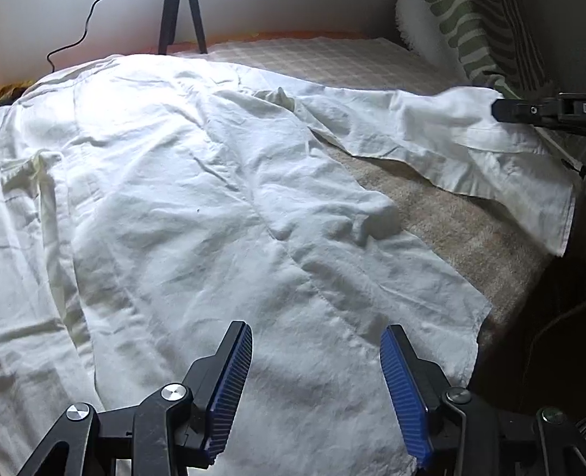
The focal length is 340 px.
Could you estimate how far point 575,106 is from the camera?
0.131 metres

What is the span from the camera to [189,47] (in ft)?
1.574

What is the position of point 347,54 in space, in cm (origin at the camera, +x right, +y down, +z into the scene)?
(9.5, -33.9, 54.9)

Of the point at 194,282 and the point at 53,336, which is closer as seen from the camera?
the point at 53,336

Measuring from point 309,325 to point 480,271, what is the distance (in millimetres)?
161

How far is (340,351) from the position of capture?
185mm

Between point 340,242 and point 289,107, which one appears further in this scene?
point 289,107

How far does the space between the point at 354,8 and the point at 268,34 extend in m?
0.251

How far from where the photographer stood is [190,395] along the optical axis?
7.3 centimetres

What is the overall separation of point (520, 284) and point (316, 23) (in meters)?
0.669

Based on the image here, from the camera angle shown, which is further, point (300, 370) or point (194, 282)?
point (194, 282)

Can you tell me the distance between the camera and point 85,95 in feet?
1.085

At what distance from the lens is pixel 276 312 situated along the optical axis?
0.646 feet

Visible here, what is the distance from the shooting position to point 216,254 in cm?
21.7

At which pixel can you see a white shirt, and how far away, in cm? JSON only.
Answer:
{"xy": [201, 202], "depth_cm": 24.0}

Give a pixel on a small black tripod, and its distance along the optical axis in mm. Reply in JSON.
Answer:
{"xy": [173, 1], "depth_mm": 394}

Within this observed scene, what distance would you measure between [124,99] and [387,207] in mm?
316

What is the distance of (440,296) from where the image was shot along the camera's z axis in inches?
8.96

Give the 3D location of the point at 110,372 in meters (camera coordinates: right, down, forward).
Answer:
(-0.100, 0.072, 0.153)
